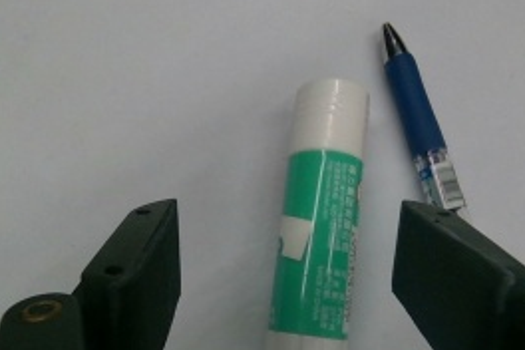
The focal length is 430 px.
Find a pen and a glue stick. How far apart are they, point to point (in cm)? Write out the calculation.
Pen: at (426, 148), depth ≈ 15.2 cm
Glue stick: at (319, 247), depth ≈ 13.1 cm
Gap across the image ≈ 5.3 cm
Depth gap = 15.2 − 13.1 = 2.1 cm
Distance = √(gap across the image² + depth gap²) = √(5.3² + 2.1²) = 5.7 cm
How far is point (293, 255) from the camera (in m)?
0.132
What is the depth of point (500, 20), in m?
0.171
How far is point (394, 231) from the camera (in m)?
0.155
